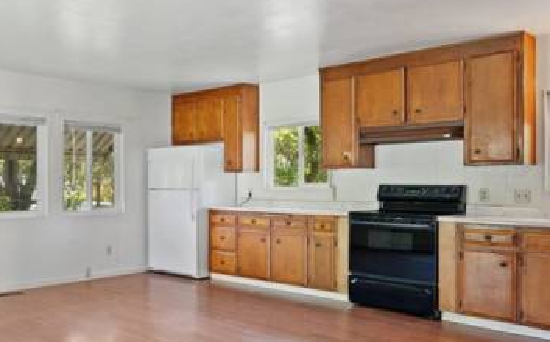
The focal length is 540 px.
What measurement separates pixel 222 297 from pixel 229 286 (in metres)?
0.65

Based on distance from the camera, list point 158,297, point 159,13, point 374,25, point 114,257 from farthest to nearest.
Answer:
point 114,257 → point 158,297 → point 374,25 → point 159,13

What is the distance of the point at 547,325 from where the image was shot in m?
4.75

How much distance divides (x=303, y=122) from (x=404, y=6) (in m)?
2.62

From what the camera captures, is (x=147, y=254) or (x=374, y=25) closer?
(x=374, y=25)

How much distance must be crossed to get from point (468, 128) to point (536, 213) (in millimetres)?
914

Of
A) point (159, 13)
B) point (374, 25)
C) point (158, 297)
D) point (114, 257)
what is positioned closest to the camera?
point (159, 13)

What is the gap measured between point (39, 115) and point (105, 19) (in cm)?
240

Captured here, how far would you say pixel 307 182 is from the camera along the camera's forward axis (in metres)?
6.70

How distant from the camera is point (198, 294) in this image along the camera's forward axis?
19.2 feet

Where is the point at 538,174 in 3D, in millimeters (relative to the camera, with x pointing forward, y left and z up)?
(5363, -2150, -33)

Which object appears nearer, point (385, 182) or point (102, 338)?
point (102, 338)

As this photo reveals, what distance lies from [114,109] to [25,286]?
249cm

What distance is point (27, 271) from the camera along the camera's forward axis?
223 inches

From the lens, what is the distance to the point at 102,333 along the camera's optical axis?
4.14 metres

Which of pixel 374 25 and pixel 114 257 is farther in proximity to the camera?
pixel 114 257

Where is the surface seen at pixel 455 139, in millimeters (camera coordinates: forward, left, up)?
(5723, -1613, 304)

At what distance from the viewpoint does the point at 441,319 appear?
5.26 metres

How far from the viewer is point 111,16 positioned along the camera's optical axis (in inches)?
153

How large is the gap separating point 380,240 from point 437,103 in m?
1.36

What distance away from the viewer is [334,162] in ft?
20.0

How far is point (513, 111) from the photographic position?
16.9ft

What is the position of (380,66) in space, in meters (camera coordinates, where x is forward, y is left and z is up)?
(5.80, -0.97, 1.05)
